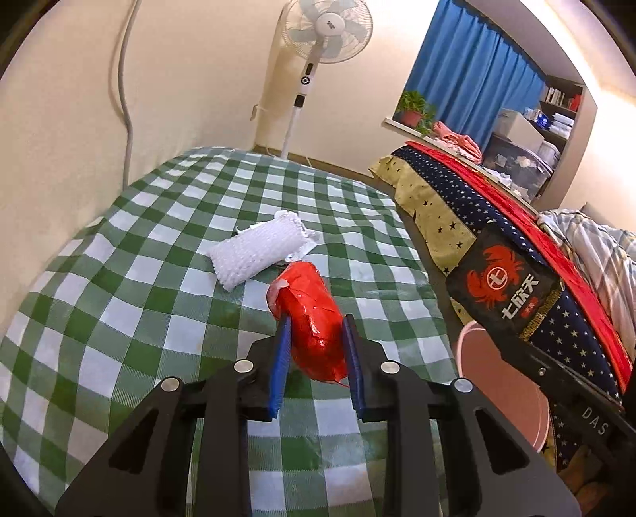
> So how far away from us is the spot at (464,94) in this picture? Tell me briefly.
Approximately 63.4 inches.
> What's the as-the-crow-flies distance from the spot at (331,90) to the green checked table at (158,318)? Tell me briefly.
Straight line: 58.3 inches.
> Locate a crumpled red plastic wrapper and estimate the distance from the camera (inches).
(312,314), 4.5 inches
